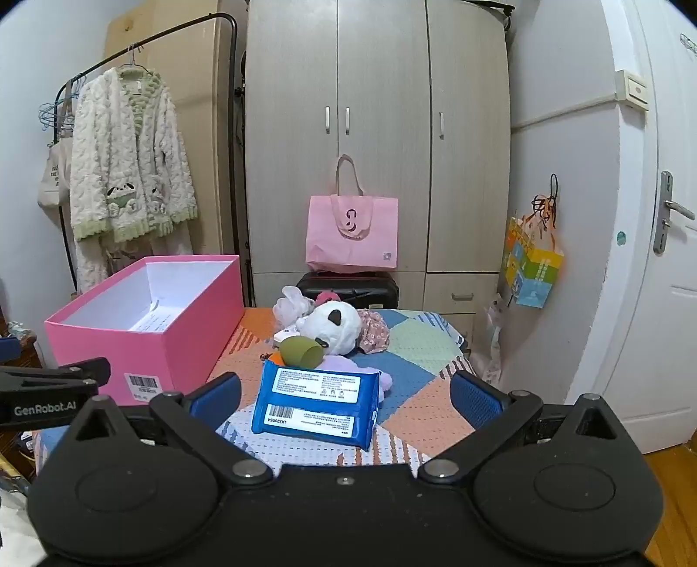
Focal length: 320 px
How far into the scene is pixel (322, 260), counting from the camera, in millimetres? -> approximately 1085 millimetres
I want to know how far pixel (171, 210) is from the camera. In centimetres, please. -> approximately 108.9 centimetres
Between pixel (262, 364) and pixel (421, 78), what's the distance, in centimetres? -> approximately 113.4 centimetres
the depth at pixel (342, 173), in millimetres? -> approximately 1115 millimetres
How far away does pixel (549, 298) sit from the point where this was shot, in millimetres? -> approximately 879 millimetres
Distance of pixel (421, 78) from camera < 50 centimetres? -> no
